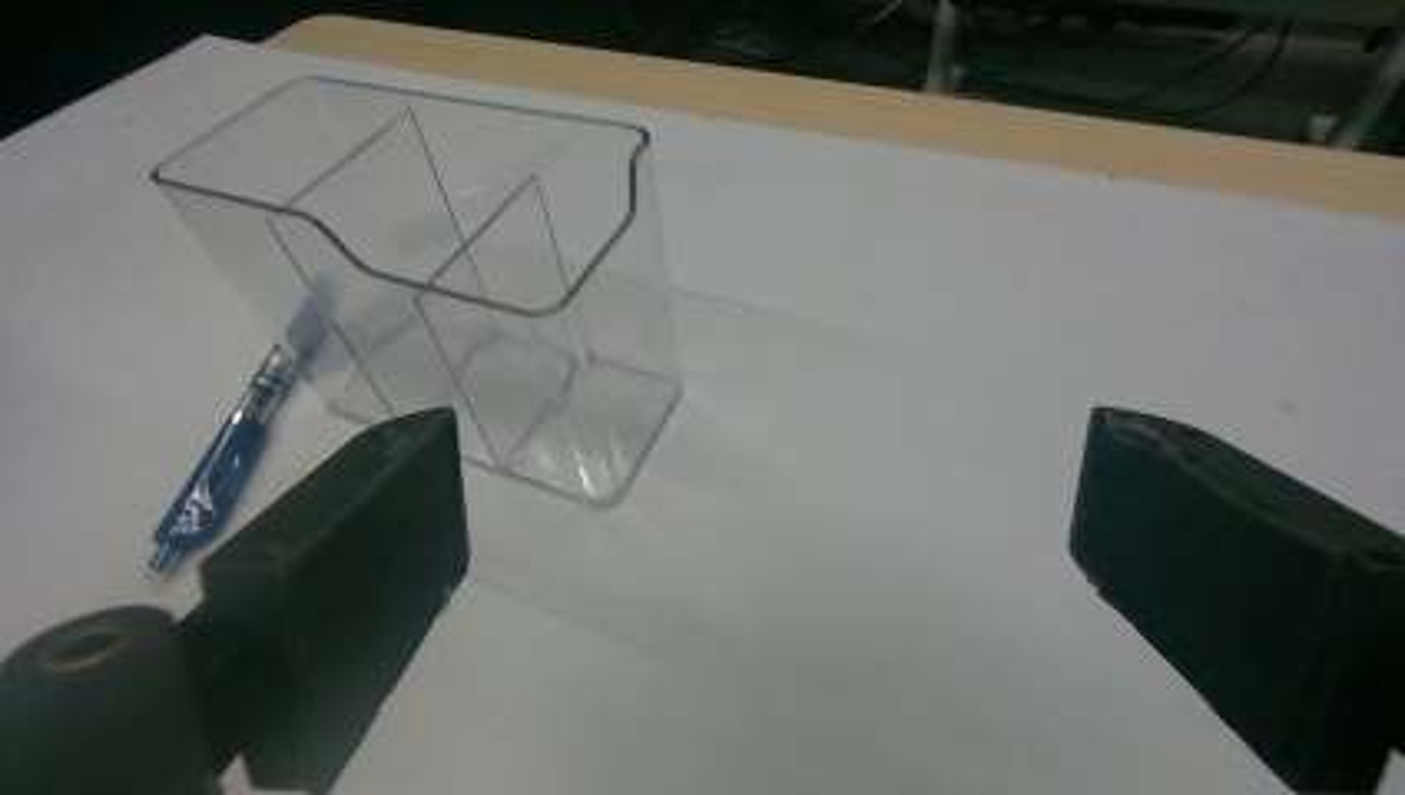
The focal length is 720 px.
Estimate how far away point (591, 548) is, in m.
0.225
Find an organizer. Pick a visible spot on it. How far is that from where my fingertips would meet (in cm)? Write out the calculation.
Where the fingertips would meet: pixel (758, 438), depth ≈ 11.2 cm
Organizer: pixel (425, 226), depth ≈ 23.2 cm
Forward = object depth − fingertip depth = 23.2 − 11.2 = 12.0 cm
Right of the fingertips ≈ -9.8 cm
Down from the fingertips ≈ -6.1 cm
Total distance = √(forward² + right² + down²) = √(12.0² + (-9.8)² + (-6.1)²) = 16.7 cm
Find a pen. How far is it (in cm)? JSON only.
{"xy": [203, 505], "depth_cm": 23.9}
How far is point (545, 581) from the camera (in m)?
0.219
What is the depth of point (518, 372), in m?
0.191
